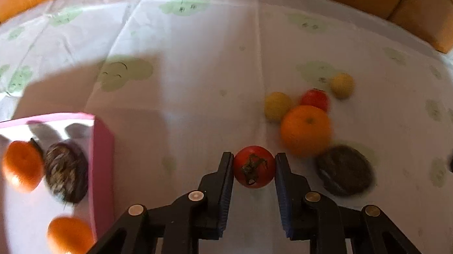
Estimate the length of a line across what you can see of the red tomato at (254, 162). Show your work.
True size ≈ 2.5 cm
Edges: (254, 145), (254, 188)
Apparent size = 188 - 145 = 43 px
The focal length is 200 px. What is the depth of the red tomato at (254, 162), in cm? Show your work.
Distance from the camera = focal length × true size / apparent size = 200 × 2.5 / 43 = 11.6 cm
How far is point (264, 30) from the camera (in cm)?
22.5
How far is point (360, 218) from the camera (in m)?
0.065
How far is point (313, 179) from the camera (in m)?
0.146
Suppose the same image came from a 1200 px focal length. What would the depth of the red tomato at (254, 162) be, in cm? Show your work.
Distance from the camera = focal length × true size / apparent size = 1200 × 2.5 / 43 = 69.8 cm
